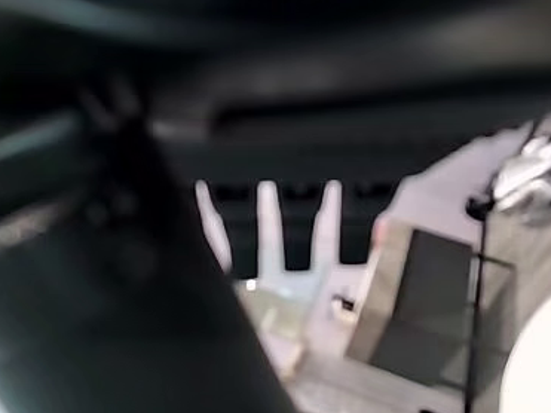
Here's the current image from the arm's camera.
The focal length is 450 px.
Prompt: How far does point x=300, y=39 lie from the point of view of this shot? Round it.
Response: 6 centimeters

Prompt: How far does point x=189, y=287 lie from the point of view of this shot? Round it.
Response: 7 centimeters

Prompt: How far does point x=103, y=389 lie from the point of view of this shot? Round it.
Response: 6 centimeters

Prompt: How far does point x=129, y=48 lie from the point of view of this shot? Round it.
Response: 6 centimeters

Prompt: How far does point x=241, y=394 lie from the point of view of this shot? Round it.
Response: 7 centimeters

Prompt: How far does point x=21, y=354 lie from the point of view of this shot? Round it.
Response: 6 centimeters

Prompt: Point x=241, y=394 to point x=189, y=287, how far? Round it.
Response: 2 centimeters

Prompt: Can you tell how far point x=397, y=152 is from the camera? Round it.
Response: 7 centimeters

